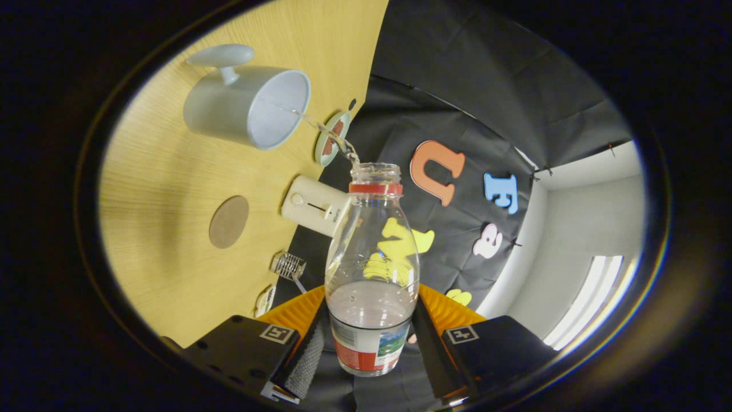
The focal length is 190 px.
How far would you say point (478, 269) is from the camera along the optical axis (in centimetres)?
106.4

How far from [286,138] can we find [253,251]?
351 millimetres

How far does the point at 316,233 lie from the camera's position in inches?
30.97

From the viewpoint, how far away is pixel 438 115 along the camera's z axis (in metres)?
0.869

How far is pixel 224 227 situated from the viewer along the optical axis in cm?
23.4

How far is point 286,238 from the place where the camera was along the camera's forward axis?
610 millimetres

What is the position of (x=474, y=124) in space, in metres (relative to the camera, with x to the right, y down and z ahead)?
(0.645, -0.633, 0.916)

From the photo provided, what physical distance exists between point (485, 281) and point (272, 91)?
152.0cm

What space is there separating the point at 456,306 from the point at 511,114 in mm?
1234

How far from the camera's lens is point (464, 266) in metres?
1.030

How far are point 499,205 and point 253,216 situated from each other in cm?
132.1

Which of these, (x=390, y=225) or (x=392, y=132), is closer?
(x=390, y=225)

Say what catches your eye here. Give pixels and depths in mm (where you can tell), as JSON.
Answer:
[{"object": "small packet", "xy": [265, 300], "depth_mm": 528}, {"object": "clear plastic bottle", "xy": [372, 257]}, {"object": "round brown coaster", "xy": [229, 221], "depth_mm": 245}, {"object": "thin clear stream", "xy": [326, 133]}, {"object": "wooden table", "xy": [166, 199]}, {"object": "pale grey cup", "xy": [251, 105], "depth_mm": 91}]

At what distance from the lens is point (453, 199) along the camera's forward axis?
95.9 cm

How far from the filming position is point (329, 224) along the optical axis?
1.519 feet

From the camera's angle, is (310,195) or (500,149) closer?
(310,195)

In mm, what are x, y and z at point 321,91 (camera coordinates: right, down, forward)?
(-108, -299, 309)
